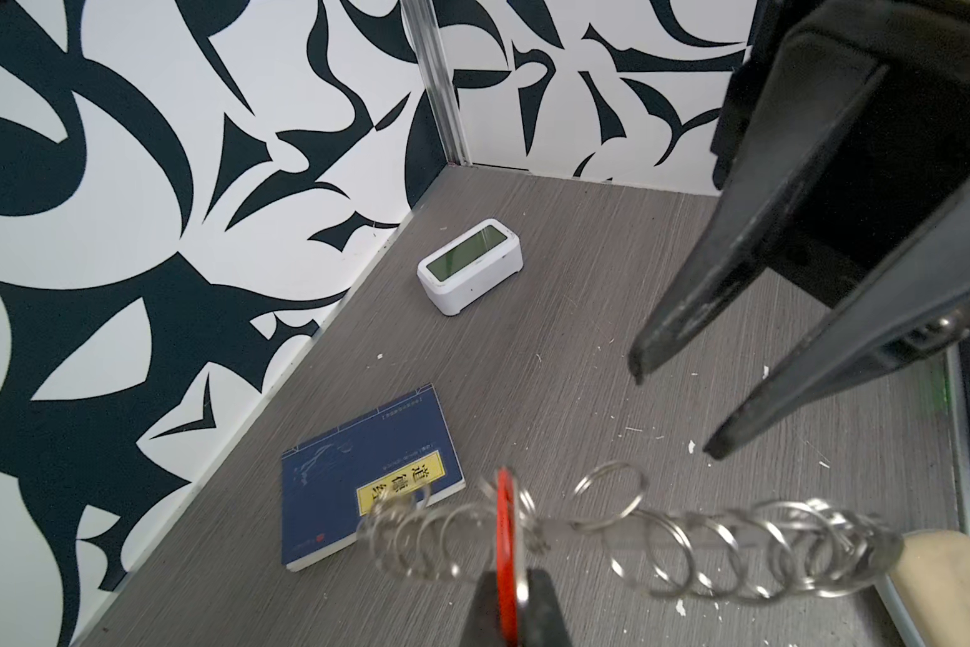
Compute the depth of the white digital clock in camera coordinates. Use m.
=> roughly 0.547 m
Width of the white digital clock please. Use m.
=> roughly 0.081 m
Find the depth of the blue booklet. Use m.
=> roughly 0.458 m
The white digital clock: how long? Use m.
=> roughly 0.140 m
